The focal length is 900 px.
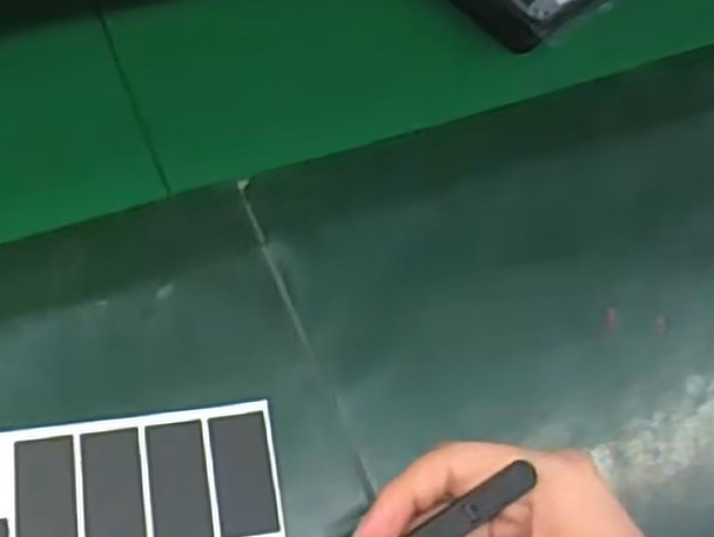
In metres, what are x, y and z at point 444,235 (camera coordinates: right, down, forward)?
(0.042, -0.017, 0.445)

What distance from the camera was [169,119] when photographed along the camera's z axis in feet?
1.530

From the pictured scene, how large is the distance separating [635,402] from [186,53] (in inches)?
11.40

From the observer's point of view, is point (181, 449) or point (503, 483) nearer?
point (503, 483)

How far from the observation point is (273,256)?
42.4cm

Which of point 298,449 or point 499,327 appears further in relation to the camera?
point 499,327

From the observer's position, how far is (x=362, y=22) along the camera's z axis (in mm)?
523

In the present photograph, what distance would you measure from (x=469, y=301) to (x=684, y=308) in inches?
4.00

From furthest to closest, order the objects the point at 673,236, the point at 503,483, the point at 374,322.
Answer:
the point at 673,236, the point at 374,322, the point at 503,483

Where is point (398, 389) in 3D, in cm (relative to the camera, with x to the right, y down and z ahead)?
(1.8, 5.3, 41.1)

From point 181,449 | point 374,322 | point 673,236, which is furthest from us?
point 673,236

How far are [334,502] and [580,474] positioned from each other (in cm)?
11.4

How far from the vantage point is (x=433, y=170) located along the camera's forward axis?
45.1 cm

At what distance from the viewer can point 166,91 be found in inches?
18.59

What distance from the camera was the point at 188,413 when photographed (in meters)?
0.387

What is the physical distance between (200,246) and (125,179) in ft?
0.223

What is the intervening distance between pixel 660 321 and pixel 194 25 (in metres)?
0.289

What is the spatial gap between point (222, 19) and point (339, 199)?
144 mm

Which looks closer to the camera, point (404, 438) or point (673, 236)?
point (404, 438)

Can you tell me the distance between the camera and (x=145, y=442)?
379 mm

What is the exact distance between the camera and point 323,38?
515 mm

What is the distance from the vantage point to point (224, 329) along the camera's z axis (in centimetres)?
40.6

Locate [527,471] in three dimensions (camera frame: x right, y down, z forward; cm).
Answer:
(5.5, 6.6, 30.8)
